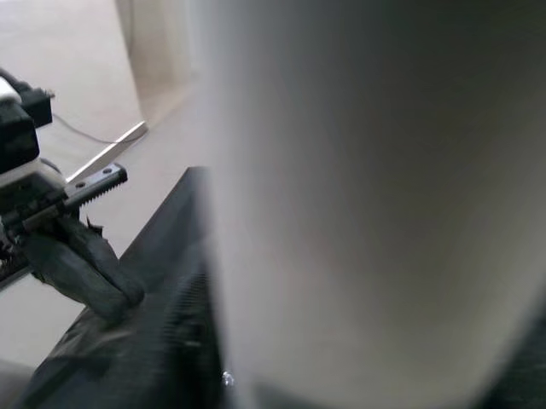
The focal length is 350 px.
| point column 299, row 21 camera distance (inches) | 2.8 |
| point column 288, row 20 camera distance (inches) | 3.0 |
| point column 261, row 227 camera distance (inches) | 2.5 |
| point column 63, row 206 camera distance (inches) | 7.7 |
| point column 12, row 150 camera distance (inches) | 6.9 |
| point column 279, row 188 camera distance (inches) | 2.4 |
